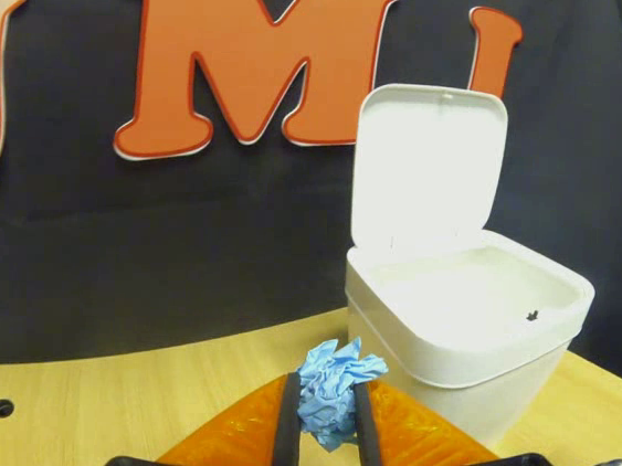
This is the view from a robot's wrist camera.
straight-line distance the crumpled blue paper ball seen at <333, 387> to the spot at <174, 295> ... 16.1 inches.
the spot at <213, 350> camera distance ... 20.9 inches.
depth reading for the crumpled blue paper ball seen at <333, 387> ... 5.1 inches.
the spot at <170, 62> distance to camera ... 13.0 inches.
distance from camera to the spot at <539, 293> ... 13.5 inches.
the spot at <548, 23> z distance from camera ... 21.8 inches.
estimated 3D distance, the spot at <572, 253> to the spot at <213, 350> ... 33.9 inches.
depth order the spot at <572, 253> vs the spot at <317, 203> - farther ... The spot at <572, 253>.
